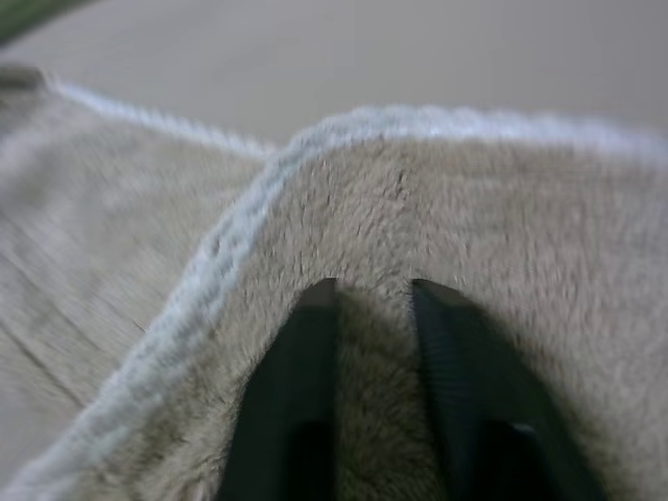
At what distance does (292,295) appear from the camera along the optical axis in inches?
4.04

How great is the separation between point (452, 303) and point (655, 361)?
0.040 m

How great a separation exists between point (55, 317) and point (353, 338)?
0.314 feet

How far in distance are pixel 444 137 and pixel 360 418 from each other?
0.079 meters

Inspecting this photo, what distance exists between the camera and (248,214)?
11.6 cm

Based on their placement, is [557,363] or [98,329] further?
[98,329]

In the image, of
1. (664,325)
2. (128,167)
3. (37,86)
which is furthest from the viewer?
(37,86)

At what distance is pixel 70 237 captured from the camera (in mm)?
151

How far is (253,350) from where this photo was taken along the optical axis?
0.314 ft

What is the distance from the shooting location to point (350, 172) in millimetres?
118

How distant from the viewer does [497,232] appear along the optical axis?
0.333ft

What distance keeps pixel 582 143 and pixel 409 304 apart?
0.201 ft

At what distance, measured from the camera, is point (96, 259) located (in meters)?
0.140

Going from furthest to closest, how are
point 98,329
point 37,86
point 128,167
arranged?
point 37,86 → point 128,167 → point 98,329

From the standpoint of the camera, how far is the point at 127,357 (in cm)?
10.0

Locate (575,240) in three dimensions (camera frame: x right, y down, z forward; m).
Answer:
(0.057, -0.002, 0.095)

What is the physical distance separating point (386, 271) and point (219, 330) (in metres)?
0.043

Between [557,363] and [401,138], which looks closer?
[557,363]

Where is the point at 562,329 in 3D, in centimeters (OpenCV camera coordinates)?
(4.9, 1.7, 8.6)

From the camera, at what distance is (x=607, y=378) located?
0.260 ft

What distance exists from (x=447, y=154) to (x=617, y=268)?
0.162 ft

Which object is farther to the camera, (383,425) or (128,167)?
(128,167)

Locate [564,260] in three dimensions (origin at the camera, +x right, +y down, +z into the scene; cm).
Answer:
(5.4, 0.2, 9.4)
